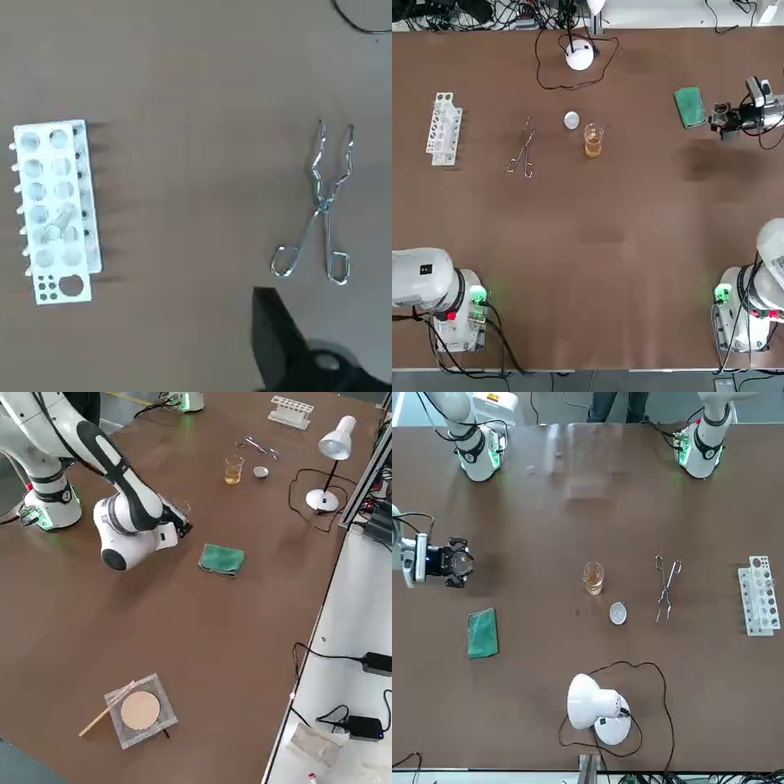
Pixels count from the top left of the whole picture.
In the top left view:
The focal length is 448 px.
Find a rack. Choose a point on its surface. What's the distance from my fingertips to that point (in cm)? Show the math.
Where the fingertips would meet: at (124, 293), depth ≈ 15.6 cm
Rack: at (55, 212), depth ≈ 54.0 cm
Ahead = object depth − fingertip depth = 54.0 − 15.6 = 38.4 cm
Right of the fingertips ≈ -10.3 cm
Down from the fingertips ≈ 2.6 cm
Distance = √(ahead² + right² + down²) = √(38.4² + (-10.3)² + 2.6²) = 39.8 cm
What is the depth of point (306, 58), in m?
0.603
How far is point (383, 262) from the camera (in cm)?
63.2
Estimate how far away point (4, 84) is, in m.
0.619
